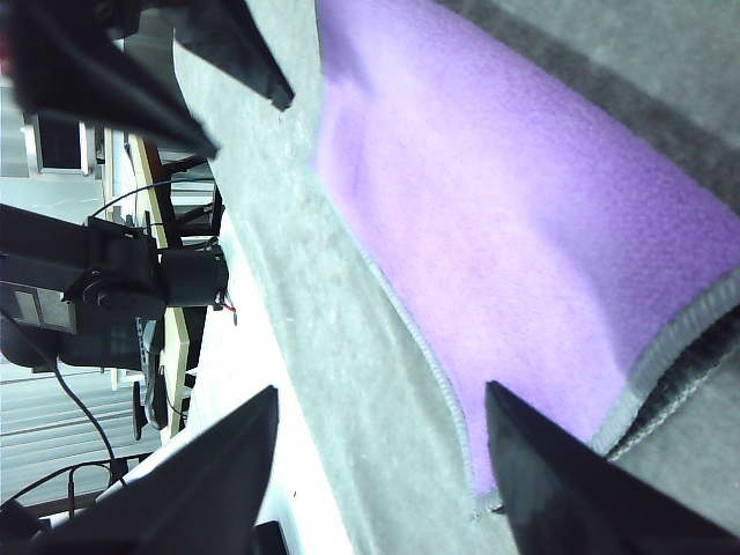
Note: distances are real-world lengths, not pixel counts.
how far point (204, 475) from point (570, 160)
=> Around 11.9 cm
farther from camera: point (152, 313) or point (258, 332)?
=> Point (152, 313)
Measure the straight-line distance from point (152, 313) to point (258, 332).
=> Around 14.8 cm
